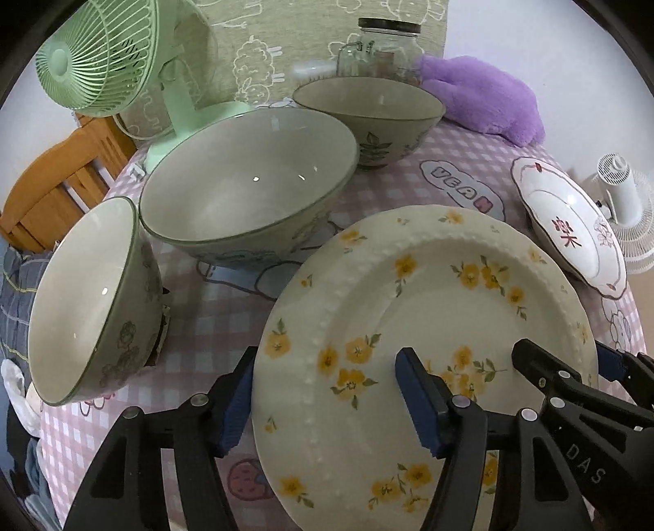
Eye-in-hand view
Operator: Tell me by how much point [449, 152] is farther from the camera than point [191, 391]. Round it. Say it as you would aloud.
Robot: Ten centimetres.
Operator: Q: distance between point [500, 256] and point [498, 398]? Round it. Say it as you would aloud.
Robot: Eight centimetres.
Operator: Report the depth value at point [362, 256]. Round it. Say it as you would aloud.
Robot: Twelve centimetres.
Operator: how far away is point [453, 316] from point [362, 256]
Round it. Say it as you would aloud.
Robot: Six centimetres.
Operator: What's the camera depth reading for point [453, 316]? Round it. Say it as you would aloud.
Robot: Thirteen centimetres.
